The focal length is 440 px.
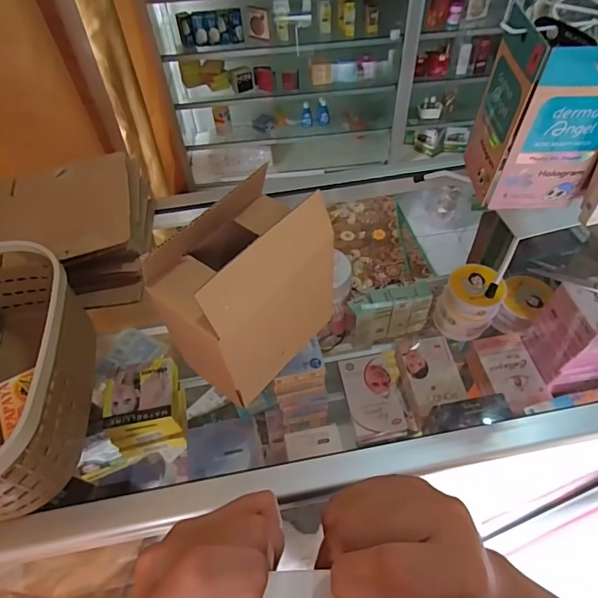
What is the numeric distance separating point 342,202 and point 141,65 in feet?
3.117

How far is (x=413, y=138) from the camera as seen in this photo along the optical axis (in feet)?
6.604

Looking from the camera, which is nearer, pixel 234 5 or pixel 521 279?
pixel 521 279

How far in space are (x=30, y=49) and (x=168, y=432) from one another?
60.9cm

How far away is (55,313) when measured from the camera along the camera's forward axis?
34.8 centimetres

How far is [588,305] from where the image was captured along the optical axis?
0.503 m

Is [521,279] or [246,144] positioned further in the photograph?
[246,144]

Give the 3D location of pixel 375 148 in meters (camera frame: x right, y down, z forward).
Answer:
(0.378, -0.738, 2.143)

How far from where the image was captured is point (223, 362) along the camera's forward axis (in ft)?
1.072

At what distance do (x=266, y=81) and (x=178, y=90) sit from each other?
0.432 meters

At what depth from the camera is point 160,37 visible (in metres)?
1.762

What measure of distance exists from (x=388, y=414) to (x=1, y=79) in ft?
2.434

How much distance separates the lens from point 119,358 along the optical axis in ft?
2.179

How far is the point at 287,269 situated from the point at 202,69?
1.654m

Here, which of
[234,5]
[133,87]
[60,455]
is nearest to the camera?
[60,455]

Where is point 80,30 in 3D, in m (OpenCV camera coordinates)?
(-0.378, -0.464, 0.767)

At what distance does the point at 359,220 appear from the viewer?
1919 mm

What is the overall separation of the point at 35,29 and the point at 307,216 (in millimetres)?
633

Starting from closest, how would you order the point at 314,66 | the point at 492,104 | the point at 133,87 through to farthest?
the point at 492,104 < the point at 133,87 < the point at 314,66

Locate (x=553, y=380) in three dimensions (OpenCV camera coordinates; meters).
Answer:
(0.334, 0.108, 0.567)

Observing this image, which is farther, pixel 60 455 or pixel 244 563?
pixel 60 455

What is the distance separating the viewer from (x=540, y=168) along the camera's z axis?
0.376m

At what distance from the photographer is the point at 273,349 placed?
1.264 feet
